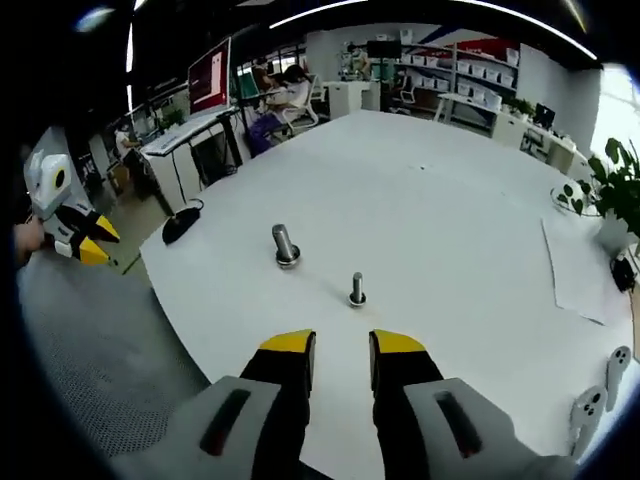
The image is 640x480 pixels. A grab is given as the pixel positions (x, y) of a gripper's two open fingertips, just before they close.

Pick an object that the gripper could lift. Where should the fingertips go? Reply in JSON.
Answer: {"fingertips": [[348, 288], [367, 295]]}

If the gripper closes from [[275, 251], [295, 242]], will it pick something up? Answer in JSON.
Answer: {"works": true}

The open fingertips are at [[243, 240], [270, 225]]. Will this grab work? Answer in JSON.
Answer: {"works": false, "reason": "misses"}

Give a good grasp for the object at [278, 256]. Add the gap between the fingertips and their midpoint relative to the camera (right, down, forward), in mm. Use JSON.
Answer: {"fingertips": [[273, 246], [295, 243]], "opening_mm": 31, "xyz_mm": [-64, 7, 278]}

